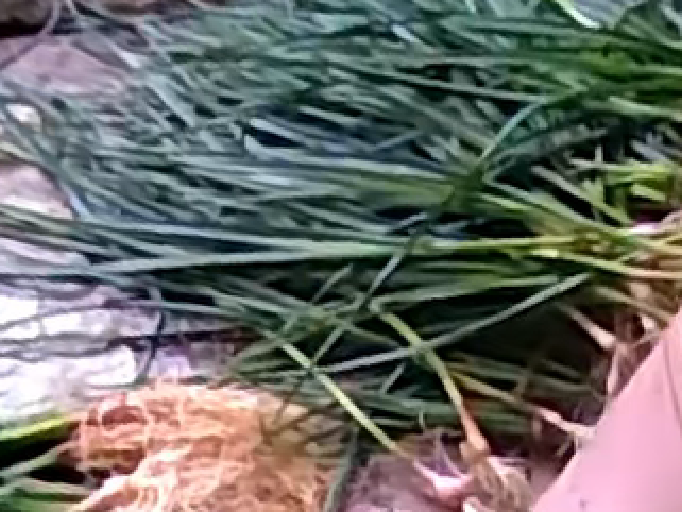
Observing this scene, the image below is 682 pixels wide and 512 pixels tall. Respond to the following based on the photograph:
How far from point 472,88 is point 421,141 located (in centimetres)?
5.0

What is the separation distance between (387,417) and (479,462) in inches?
2.67

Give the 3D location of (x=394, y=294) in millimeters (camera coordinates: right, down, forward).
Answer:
(34, 25, 907)

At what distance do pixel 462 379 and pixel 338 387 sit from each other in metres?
0.079

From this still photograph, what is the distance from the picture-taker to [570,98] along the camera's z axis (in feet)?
3.040

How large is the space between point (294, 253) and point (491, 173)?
0.474 feet

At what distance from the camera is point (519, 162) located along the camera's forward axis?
2.983 ft

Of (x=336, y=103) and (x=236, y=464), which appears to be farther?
(x=336, y=103)

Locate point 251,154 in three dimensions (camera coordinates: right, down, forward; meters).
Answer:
(-0.061, -0.071, 1.003)

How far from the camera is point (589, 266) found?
86.6 cm

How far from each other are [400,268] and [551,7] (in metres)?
0.242

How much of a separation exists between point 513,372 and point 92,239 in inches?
12.20

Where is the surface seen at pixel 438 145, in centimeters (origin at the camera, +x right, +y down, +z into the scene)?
(6.5, -7.3, 93.6)

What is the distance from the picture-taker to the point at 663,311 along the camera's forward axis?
0.859 meters

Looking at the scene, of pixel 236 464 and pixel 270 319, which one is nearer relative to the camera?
pixel 236 464

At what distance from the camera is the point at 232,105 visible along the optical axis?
1.044m

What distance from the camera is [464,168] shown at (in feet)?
2.999

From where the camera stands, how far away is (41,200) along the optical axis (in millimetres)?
1029

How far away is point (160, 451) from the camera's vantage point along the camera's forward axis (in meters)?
0.832

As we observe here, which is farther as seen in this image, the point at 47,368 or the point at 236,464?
the point at 47,368

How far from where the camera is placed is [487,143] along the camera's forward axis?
91.9cm
